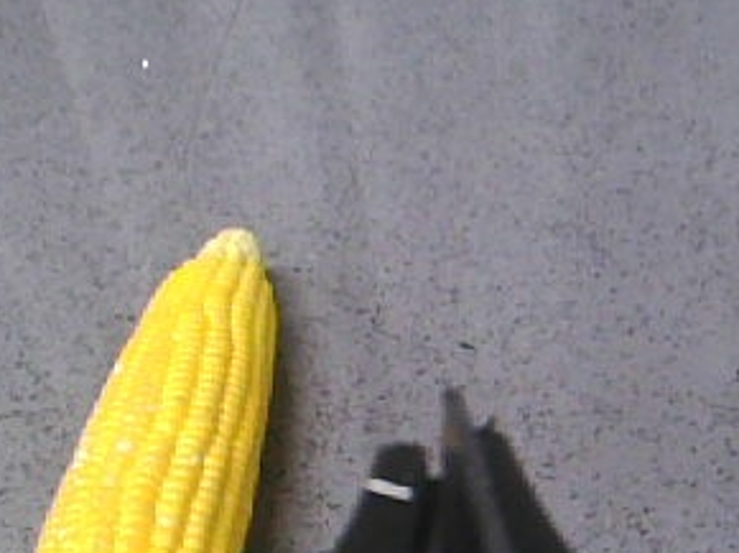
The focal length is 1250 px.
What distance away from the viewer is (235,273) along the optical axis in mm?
410

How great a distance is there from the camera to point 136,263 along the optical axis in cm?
48.5

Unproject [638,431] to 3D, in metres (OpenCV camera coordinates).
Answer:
(0.082, 0.047, 0.384)

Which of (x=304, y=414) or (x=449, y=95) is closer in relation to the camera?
(x=304, y=414)

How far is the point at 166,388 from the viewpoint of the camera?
0.357 m

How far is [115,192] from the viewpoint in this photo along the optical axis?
0.525 metres

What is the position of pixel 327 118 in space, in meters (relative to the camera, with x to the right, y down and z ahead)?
(-0.019, -0.070, 0.555)

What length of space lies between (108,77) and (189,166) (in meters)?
0.102

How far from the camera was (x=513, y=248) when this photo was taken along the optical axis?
18.27 inches

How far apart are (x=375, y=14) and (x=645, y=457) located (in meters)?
0.327

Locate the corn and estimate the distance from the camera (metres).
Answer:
[154, 488], 0.328 metres

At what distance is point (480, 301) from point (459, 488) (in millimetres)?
341

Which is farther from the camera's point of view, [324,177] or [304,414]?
[324,177]

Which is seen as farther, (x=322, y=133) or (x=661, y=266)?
(x=322, y=133)

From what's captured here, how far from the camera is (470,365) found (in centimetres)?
41.7

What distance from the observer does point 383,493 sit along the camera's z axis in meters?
0.105

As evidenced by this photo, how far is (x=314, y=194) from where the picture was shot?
0.509 m

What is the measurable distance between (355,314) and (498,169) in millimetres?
101
